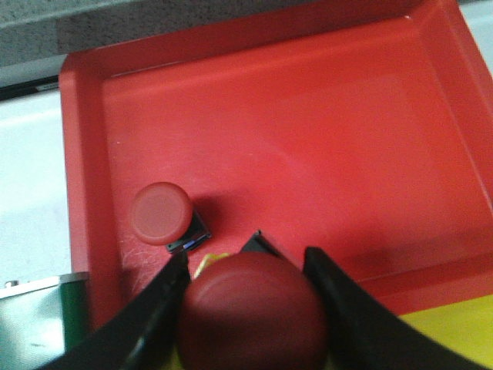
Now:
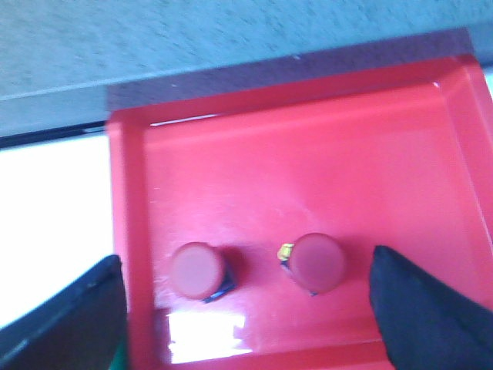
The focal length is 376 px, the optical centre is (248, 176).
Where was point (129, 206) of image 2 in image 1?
[88, 159]
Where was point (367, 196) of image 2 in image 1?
[344, 136]
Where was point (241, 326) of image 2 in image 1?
hidden
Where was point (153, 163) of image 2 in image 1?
[115, 116]
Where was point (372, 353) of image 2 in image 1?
hidden
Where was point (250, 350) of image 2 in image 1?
hidden
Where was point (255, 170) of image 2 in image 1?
[225, 117]
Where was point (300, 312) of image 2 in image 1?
hidden
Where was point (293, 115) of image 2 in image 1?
[263, 57]
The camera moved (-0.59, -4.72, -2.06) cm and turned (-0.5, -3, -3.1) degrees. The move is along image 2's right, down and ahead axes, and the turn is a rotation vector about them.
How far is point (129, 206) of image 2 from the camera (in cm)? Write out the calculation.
Match in image 1: (88, 159)
Lens distortion: small
Without the rotation = (88, 159) rotated by (0.5, 3, 3.1) degrees = (112, 148)
Parallax in y = 148 - 206 = -58 px
Pixels from centre = 148 - 176 = -28 px
Depth = (focal length * move down - pixels from centre * move ahead) / parallax = (376 * (-4.72) - (-28) * (-2.06)) / (-58) = (-1774.72 - 57.68) / (-58) = -1832.4 / (-58) = 31.6 cm
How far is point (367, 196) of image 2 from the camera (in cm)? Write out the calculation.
Match in image 1: (344, 136)
Lens distortion: small
Without the rotation = (344, 136) rotated by (0.5, 3, 3.1) degrees = (368, 138)
Parallax in y = 138 - 196 = -58 px
Pixels from centre = 138 - 176 = -38 px
Depth = (focal length * move down - pixels from centre * move ahead) / parallax = (376 * (-4.72) - (-38) * (-2.06)) / (-58) = (-1774.72 - 78.28) / (-58) = -1853 / (-58) = 31.9 cm
